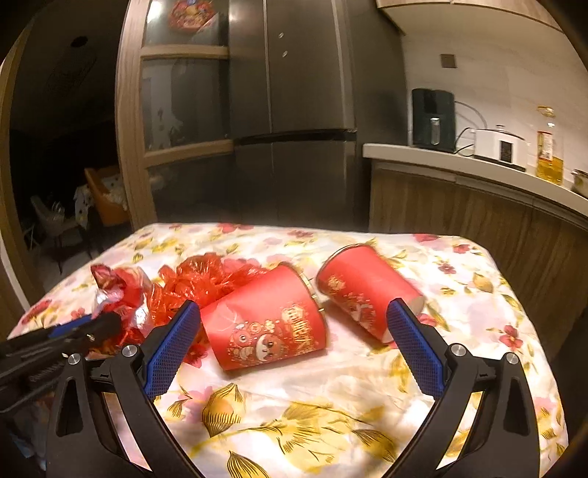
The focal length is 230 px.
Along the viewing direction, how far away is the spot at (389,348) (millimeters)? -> 164mm
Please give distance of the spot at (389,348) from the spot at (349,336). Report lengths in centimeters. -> 3.8cm
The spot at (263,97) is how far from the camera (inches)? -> 33.2in
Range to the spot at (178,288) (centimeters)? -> 16.6cm
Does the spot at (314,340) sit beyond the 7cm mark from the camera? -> yes
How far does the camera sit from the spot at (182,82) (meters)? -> 0.883m
